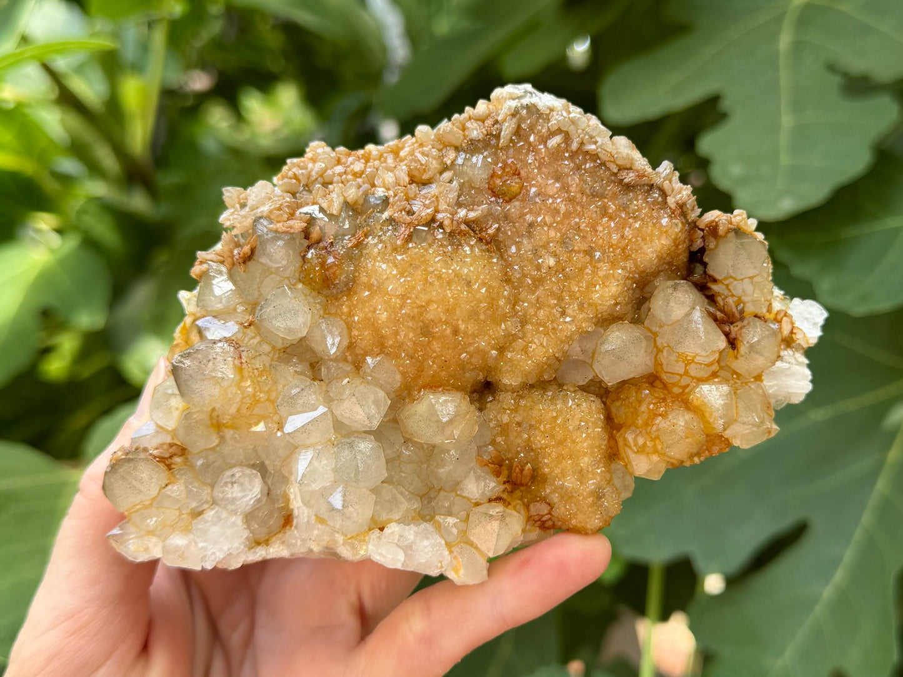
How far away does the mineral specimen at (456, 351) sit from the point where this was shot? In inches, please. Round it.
8 in
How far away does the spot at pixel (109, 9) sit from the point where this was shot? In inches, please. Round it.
12 in
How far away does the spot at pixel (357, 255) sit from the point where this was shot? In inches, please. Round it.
8 in
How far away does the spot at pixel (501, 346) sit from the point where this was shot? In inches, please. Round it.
8 in
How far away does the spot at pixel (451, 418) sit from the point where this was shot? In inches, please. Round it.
8 in
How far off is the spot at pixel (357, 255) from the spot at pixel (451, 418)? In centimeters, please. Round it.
4 cm
